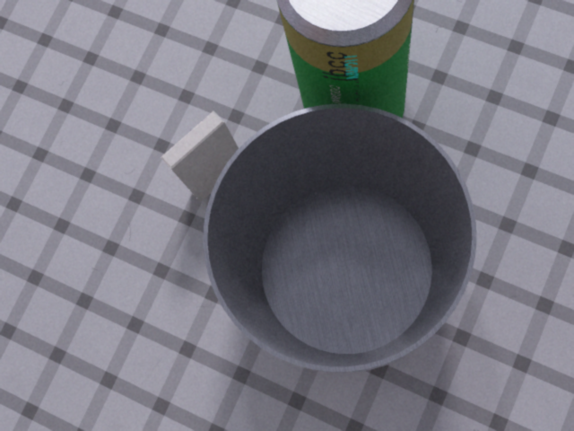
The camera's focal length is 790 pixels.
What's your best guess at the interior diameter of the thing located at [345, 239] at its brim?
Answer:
10 centimetres
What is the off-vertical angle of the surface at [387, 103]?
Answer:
0 deg
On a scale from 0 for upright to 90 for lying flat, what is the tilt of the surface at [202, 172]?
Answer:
0 deg
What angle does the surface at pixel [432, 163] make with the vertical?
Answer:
2 deg
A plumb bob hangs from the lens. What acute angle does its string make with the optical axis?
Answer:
15 deg
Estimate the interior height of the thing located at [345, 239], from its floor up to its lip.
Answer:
8 centimetres
